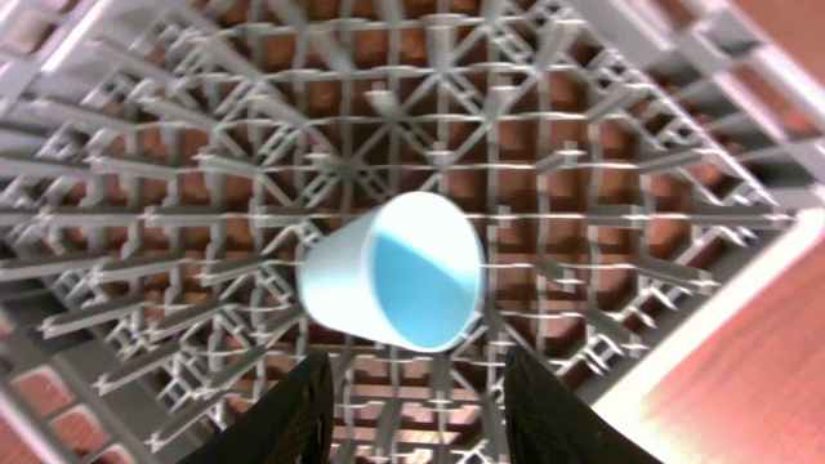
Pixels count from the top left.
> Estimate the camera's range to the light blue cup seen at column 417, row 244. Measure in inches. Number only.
9.2
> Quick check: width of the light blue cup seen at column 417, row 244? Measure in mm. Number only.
92
